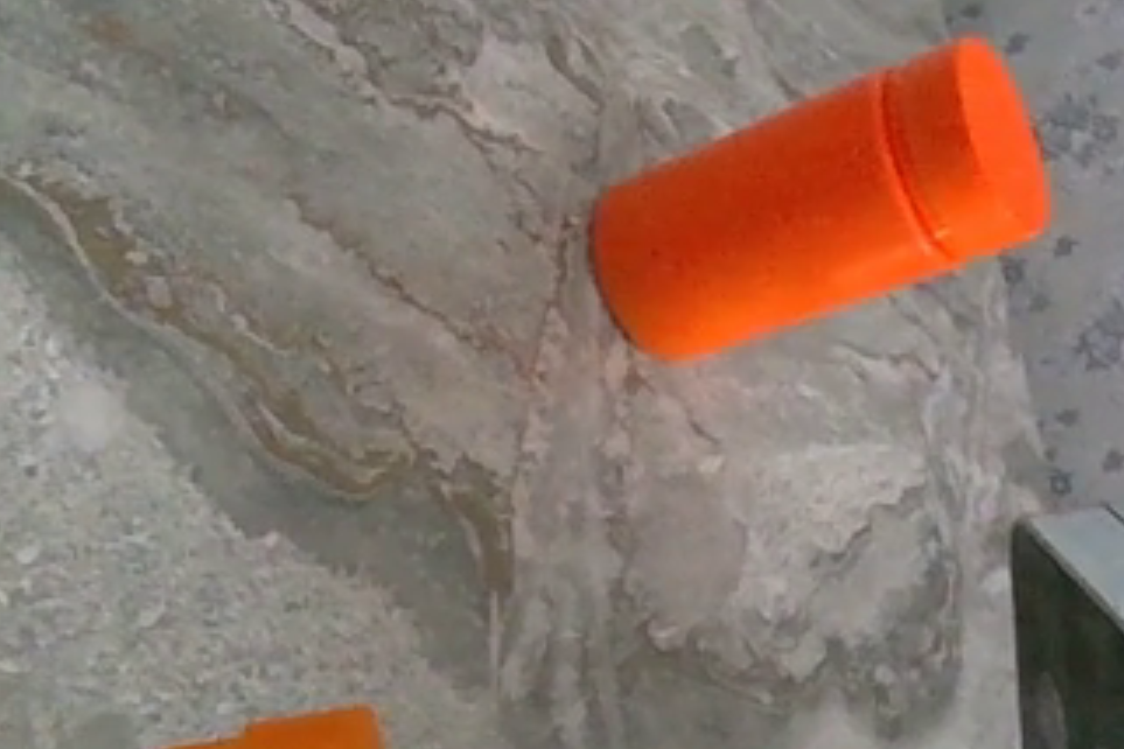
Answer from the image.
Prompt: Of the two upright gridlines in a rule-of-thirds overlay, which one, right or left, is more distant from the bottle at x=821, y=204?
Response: left

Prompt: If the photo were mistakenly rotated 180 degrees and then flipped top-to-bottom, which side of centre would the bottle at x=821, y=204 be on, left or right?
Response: left

